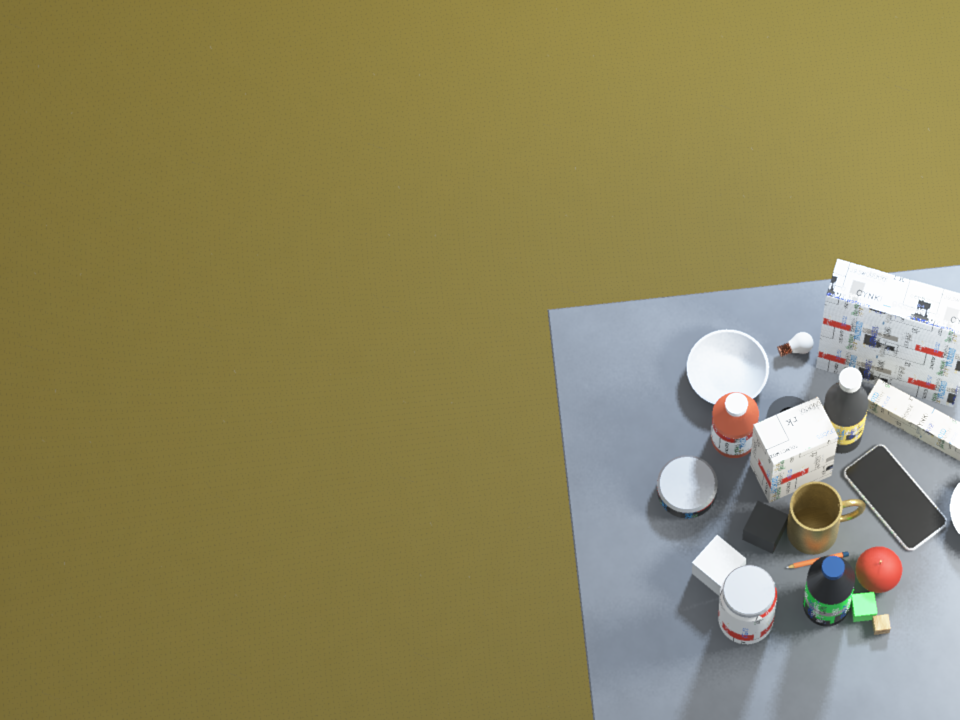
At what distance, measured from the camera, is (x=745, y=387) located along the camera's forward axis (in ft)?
14.842

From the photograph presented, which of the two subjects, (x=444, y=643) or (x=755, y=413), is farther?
(x=444, y=643)

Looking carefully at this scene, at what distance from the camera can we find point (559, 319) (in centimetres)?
458.0

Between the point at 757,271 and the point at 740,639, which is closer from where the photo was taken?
the point at 740,639

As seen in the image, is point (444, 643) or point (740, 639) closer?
point (740, 639)

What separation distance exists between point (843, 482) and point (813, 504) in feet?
0.198

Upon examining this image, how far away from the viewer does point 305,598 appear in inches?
208.18

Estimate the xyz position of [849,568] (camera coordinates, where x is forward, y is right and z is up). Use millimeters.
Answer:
(4285, 500, -282)

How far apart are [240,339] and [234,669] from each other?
1.919ft

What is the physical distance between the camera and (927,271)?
15.017 feet

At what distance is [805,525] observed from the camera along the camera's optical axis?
444.9cm

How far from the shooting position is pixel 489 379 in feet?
17.741

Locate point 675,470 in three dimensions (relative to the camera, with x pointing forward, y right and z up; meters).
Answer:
(4.454, 0.275, -0.155)

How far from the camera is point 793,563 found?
442.9 centimetres

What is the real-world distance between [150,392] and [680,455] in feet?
4.143

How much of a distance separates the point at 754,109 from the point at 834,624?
1414 millimetres

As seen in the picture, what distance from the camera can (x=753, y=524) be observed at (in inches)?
173.54

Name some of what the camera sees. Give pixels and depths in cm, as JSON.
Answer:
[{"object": "mug", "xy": [818, 517], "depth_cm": 445.2}, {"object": "bottle", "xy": [734, 424], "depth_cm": 439.0}]
